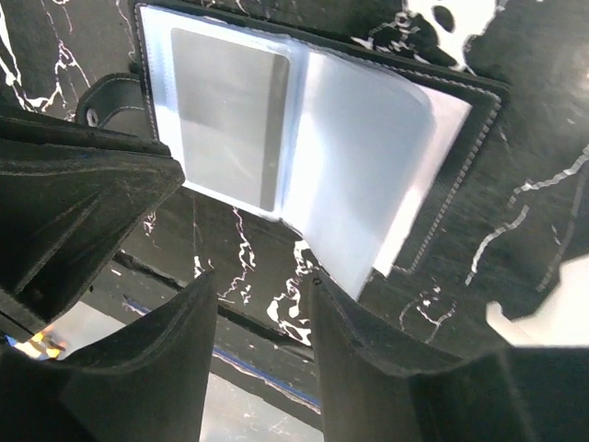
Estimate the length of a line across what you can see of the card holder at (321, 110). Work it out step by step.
Real size ≈ 15.4 cm
Edges: (150, 117), (452, 197)
Apparent size = √((452 - 150)² + (197 - 117)²) = 312 px
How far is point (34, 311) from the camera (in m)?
0.130
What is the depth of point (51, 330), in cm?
63.9
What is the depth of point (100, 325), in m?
0.508
